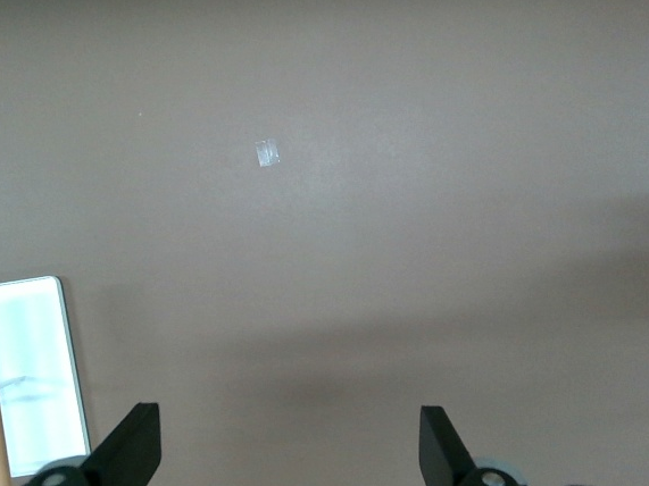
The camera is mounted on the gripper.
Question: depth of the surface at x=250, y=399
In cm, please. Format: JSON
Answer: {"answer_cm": 53.5}

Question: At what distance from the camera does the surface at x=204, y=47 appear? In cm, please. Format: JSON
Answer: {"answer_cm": 52.8}

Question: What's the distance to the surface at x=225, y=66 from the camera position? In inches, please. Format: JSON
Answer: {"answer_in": 20.8}

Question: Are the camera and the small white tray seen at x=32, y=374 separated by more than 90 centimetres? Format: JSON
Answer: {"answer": false}

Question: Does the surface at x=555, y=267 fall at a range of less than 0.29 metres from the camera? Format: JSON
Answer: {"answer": false}

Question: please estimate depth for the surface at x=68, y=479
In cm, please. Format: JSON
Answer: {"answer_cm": 10.2}

